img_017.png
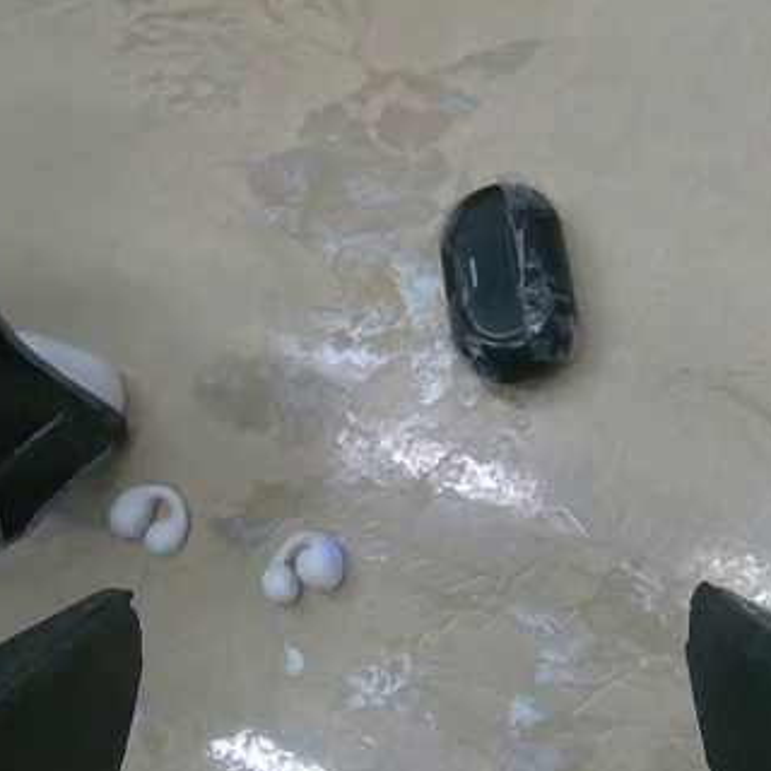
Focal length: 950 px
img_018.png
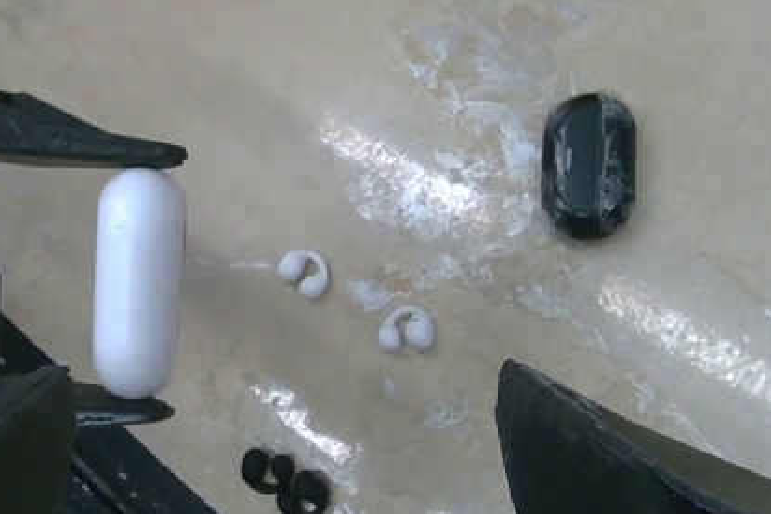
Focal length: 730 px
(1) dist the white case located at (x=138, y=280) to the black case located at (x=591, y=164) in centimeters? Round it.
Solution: 21
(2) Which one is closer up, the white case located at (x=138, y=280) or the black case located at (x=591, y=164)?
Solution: white case
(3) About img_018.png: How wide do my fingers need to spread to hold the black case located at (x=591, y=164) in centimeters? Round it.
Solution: 4
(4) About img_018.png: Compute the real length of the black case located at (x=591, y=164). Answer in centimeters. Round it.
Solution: 6
